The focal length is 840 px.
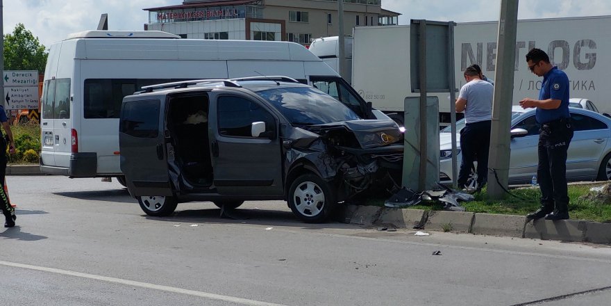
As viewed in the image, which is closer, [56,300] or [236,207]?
[56,300]

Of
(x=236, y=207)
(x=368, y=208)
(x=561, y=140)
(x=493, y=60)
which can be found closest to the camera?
(x=561, y=140)

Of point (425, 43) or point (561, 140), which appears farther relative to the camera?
point (425, 43)

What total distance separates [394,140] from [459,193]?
123cm

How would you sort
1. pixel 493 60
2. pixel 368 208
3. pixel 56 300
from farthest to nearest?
pixel 493 60
pixel 368 208
pixel 56 300

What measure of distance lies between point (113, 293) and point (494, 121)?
5.53 metres

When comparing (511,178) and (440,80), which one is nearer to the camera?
(440,80)

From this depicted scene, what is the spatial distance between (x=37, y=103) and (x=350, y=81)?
11.1 meters

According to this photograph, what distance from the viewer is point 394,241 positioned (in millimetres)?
9180

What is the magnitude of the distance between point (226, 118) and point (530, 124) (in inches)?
228

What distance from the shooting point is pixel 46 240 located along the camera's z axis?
9.76m

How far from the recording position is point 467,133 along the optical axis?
11.6 meters

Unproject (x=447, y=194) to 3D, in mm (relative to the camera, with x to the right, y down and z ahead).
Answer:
(1770, 515, 10422)

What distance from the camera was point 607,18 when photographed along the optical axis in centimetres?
2400

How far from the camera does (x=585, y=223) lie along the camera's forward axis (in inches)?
344

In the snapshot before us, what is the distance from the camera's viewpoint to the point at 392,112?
29.3 meters

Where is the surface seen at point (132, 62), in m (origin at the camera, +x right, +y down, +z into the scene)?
(-3.29, -1.72, 15.87)

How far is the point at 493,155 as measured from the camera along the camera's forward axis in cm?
1036

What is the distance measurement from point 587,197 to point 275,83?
4494mm

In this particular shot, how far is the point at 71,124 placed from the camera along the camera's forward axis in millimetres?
15281

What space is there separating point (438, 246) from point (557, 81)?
85.2 inches

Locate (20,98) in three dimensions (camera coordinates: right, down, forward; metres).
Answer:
(-8.56, -1.64, 25.09)

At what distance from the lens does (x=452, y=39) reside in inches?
459
